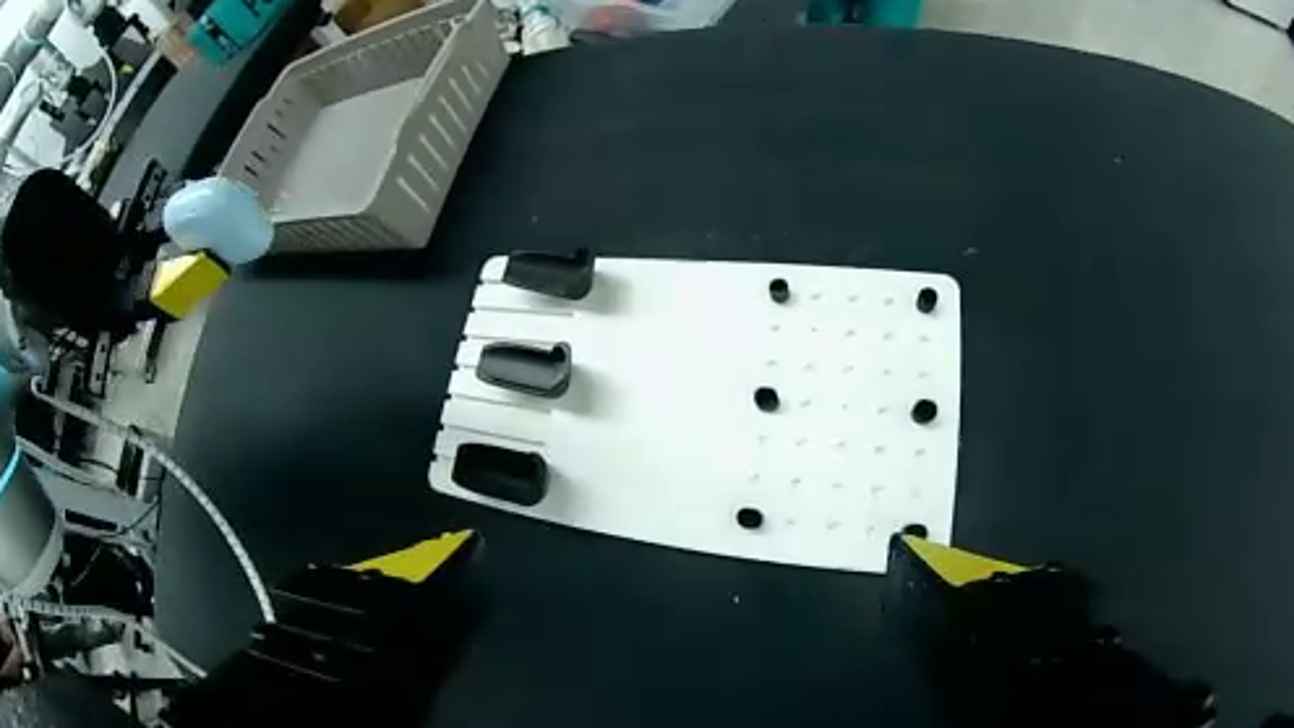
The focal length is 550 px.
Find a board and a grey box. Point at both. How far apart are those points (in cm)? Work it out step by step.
Board: pixel (833, 442), depth ≈ 26.6 cm
Grey box: pixel (363, 123), depth ≈ 49.9 cm
Difference in the image plane ≈ 51.9 cm
Depth difference = 49.9 - 26.6 = 23.3 cm
Straight-line distance = √(difference in the image plane² + depth difference²) = √(51.9² + 23.3²) = 56.9 cm
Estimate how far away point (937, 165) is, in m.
0.314
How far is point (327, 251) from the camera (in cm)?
43.4
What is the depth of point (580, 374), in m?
0.312
